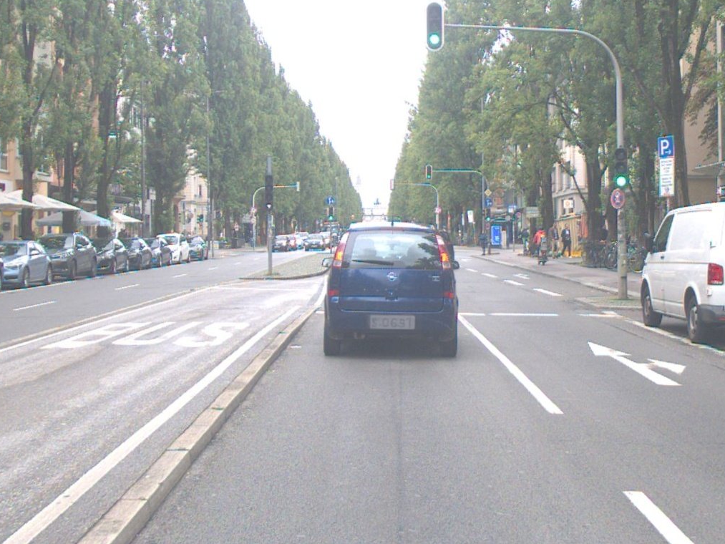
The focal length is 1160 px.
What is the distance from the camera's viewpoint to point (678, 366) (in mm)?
13391

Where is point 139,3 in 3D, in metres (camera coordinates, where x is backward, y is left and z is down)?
(-71.76, 13.85, -15.87)

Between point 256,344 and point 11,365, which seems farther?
point 256,344

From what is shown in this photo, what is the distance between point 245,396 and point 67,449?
284cm

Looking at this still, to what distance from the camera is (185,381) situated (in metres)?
11.0

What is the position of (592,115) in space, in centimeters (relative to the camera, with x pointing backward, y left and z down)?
(-4686, -942, -611)

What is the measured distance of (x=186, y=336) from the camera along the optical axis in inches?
620

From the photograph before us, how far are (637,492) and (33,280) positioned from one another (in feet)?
104

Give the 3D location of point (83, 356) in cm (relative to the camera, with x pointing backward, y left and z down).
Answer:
(-1322, 315, 91)

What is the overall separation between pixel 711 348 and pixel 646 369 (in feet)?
9.77

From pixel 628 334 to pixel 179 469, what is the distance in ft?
38.8

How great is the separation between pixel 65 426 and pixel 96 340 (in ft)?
22.2

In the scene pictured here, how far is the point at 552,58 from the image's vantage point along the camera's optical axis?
45883mm

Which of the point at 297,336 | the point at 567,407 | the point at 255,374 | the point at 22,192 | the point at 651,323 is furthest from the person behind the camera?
the point at 22,192

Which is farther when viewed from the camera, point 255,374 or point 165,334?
point 165,334

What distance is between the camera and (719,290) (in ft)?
51.8

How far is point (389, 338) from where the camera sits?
14218 millimetres

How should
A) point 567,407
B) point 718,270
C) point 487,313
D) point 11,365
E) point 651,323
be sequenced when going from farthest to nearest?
point 487,313 → point 651,323 → point 718,270 → point 11,365 → point 567,407

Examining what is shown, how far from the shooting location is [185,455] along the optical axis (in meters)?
7.48

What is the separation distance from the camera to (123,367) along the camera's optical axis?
12.2 metres

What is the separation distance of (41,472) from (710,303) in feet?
37.1

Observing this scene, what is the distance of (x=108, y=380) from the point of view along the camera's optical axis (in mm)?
11122

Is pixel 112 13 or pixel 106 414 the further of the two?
pixel 112 13
